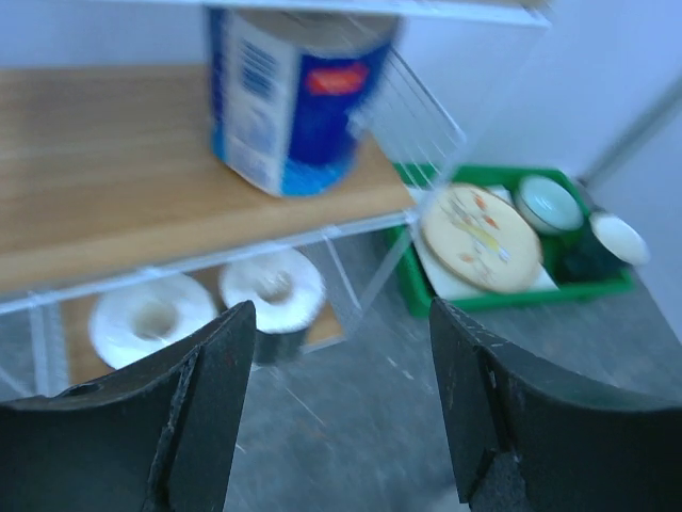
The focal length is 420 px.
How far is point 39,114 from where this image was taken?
0.282 metres

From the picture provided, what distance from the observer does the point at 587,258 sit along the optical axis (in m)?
0.612

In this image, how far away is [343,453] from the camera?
0.450 meters

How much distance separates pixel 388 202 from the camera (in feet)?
1.045

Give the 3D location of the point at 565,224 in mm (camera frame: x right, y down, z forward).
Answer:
(352, -53, 668)

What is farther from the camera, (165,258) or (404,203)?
(404,203)

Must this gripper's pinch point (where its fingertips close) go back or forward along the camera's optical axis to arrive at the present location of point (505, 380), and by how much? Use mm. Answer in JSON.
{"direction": "back", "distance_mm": 69}

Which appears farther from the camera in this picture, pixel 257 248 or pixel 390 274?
pixel 390 274

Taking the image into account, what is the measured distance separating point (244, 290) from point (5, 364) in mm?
255

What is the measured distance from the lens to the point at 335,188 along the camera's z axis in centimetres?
31.2

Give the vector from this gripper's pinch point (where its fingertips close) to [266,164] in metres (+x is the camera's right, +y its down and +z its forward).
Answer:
(-0.050, -0.078, 0.119)

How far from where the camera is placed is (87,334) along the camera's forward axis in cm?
43.5

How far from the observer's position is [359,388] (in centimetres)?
49.5

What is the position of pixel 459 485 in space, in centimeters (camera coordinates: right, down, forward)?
(3.1, 6.2, 11.2)

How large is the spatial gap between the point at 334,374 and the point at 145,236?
30.7cm

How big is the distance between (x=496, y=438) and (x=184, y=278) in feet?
1.146

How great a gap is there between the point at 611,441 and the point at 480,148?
77.5 cm

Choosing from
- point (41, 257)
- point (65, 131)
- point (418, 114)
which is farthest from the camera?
point (418, 114)

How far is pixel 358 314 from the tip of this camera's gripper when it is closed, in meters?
0.400

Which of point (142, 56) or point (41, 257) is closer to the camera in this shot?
point (41, 257)

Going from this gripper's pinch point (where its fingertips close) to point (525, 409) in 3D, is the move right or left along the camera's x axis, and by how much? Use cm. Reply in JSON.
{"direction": "right", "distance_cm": 3.2}

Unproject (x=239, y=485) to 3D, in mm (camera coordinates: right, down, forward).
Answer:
(-106, 225, 408)

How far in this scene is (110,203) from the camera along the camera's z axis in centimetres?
25.8

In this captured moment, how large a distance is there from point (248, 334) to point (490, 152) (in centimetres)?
73.7

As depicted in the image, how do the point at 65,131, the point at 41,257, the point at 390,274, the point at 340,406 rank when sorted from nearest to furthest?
the point at 41,257, the point at 65,131, the point at 340,406, the point at 390,274

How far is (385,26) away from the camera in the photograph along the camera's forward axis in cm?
21.4

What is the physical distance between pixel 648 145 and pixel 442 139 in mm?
398
